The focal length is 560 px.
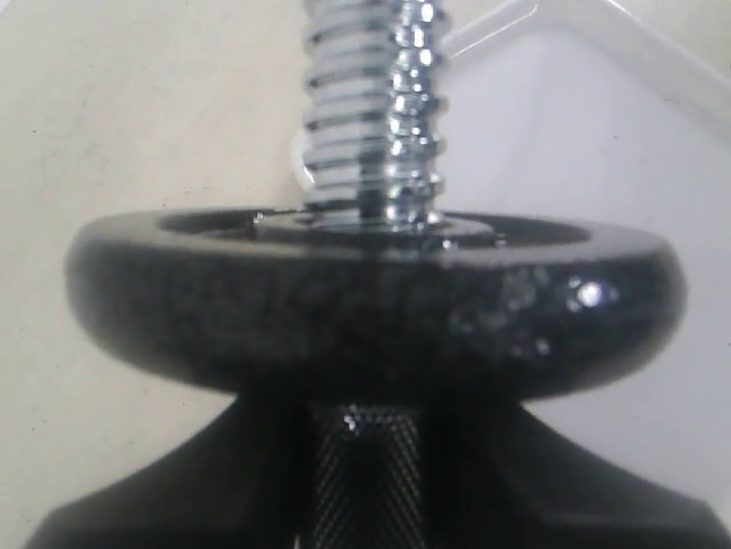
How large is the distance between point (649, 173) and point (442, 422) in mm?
234

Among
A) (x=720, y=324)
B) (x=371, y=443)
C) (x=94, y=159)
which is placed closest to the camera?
(x=371, y=443)

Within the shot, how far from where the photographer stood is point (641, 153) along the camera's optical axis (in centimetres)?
28.1

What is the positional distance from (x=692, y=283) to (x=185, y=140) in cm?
29.0

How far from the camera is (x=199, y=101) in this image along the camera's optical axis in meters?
0.37

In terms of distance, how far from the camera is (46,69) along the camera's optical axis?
1.397 feet

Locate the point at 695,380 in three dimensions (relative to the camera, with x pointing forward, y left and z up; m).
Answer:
(0.225, -0.131, -0.052)

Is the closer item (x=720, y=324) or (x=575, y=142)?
(x=720, y=324)

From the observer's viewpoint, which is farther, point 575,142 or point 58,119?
point 58,119

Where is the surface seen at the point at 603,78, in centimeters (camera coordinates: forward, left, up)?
(31.0, -13.2, 9.3)

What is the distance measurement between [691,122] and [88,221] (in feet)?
1.11

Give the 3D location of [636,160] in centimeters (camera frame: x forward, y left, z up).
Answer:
(28.0, -13.5, 4.4)

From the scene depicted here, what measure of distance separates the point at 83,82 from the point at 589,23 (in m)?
0.34

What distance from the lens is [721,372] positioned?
0.737ft

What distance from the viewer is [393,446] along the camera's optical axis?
0.285 feet

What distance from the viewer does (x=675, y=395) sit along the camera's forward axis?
0.22 meters

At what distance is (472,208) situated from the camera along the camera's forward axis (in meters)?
0.29

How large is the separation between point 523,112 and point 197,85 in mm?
215

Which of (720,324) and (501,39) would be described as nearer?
(720,324)

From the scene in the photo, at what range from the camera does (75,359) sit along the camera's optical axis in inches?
11.64

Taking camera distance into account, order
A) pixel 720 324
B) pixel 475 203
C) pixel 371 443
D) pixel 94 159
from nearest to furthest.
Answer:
pixel 371 443 < pixel 720 324 < pixel 475 203 < pixel 94 159

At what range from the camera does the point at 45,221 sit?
350 mm

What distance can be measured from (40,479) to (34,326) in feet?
0.28
